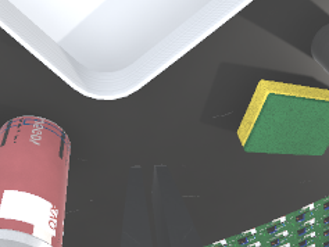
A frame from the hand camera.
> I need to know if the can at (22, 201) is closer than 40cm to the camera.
Yes.
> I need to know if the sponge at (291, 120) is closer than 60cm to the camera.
Yes.
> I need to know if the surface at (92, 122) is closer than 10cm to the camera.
No.
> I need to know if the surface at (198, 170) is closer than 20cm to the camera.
No.
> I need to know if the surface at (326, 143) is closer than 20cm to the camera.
No.
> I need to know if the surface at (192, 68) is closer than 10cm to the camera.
No.
